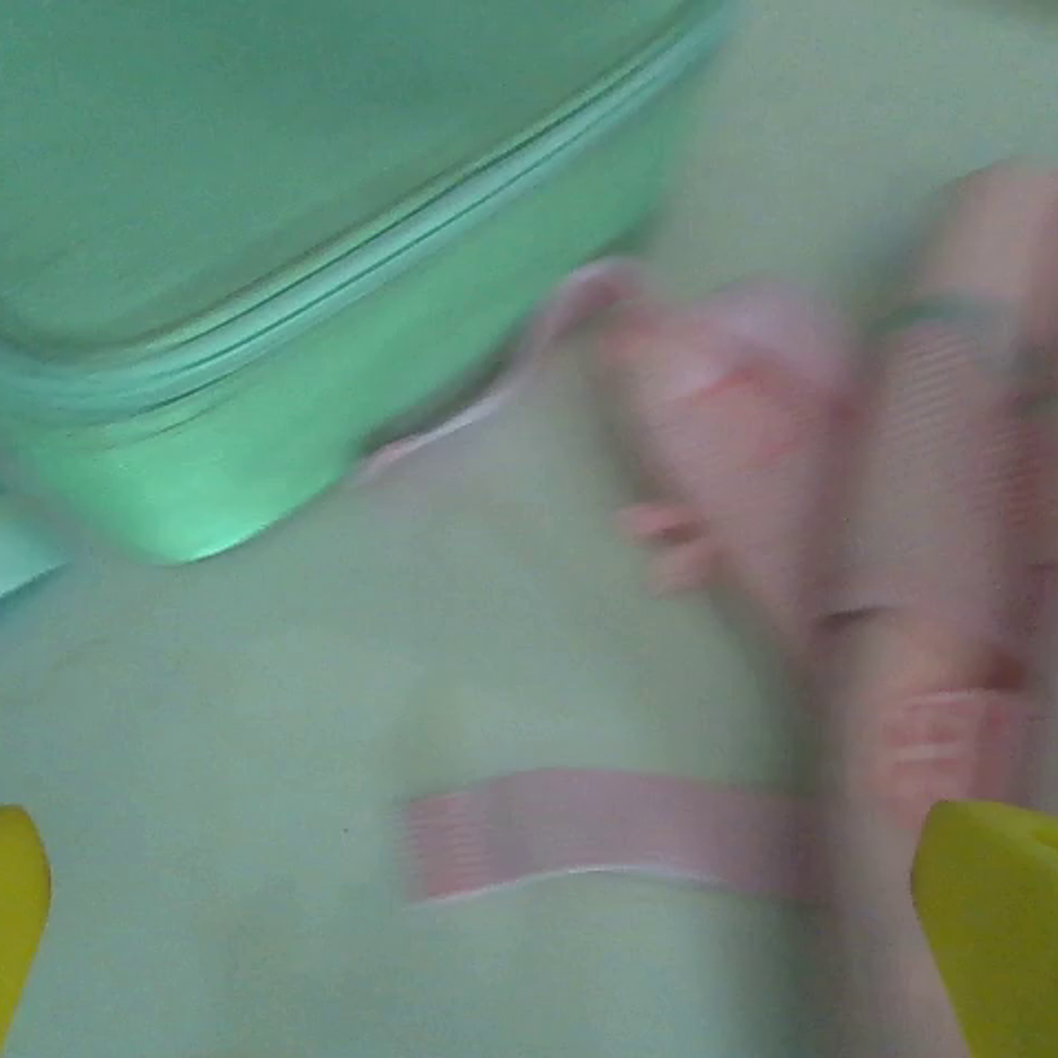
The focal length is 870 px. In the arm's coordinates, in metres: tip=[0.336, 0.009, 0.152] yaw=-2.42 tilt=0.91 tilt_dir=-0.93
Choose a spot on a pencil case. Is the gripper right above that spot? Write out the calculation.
Pencil case: pixel (287, 265)
Where the gripper would land: (429, 893)
Offset right in the picture ≈ -0.033 m
Offset up in the picture ≈ 0.113 m
Picture right, in the arm's axes = (cos(yaw), sin(yaw)) = (cos(-2.42), sin(-2.42)) = (-0.751, -0.661)
Picture up, in the arm's axes = (-sin(yaw), cos(yaw)) = (0.661, -0.751)
Move = offset right * picture right + offset up * picture up = -0.033 * (-0.751, -0.661) + 0.113 * (0.661, -0.751) = (0.099, -0.063) m
New position = tip + move = (0.336, 0.009) + (0.099, -0.063) = (0.435, -0.054) m
Distance to move = sqrt(0.099^2 + (-0.063)^2) = 0.117 m
Lined up (within 0.02 m)? 0.117 >= 0.02, so no
